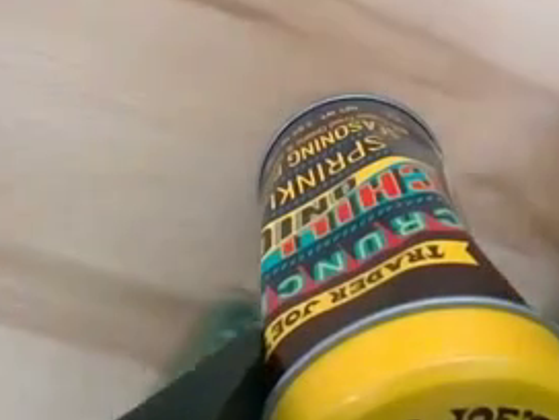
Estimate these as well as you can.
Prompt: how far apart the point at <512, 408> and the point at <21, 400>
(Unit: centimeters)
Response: 17.7 cm

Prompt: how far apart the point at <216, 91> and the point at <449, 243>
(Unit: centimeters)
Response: 9.4 cm

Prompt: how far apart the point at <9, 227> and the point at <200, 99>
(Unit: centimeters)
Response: 6.3 cm

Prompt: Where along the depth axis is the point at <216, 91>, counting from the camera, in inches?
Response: 6.9 in

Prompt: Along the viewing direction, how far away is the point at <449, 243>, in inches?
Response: 3.9 in

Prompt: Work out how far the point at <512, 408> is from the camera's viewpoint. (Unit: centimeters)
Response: 7.4 cm

